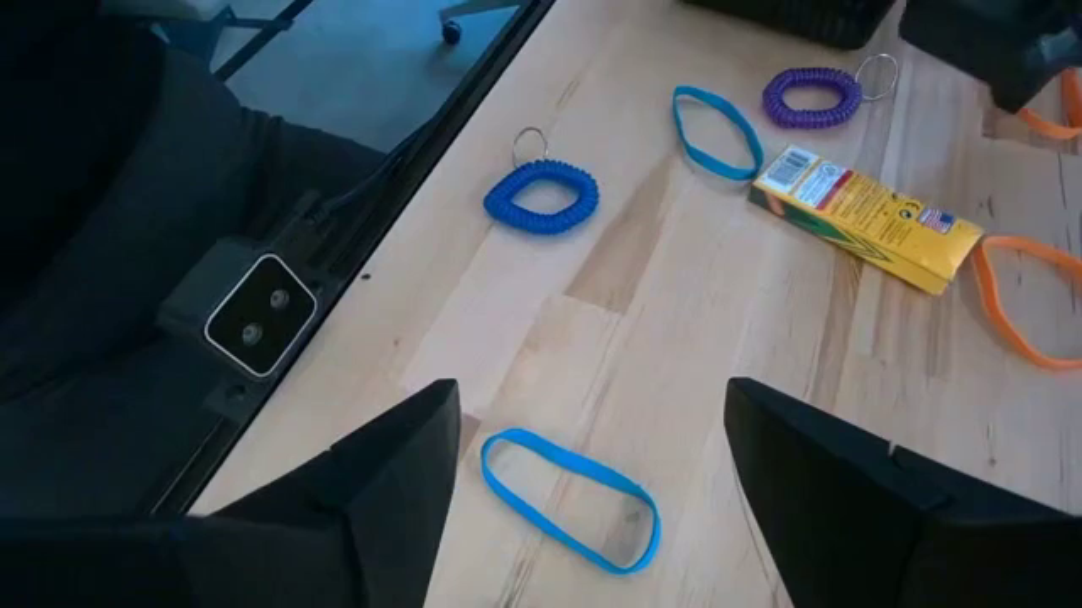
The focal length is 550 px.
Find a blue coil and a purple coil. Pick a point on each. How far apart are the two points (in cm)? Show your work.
Blue coil: pixel (558, 171), depth ≈ 29.1 cm
Purple coil: pixel (805, 76), depth ≈ 31.7 cm
Difference in the image plane ≈ 15.7 cm
Depth difference = 31.7 - 29.1 = 2.6 cm
Distance = sqrt(difference in the image plane^2 + depth difference^2) = sqrt(15.7^2 + 2.6^2) = 15.9 cm
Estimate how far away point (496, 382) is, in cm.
24.1
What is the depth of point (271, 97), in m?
1.67
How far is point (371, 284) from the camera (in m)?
0.27
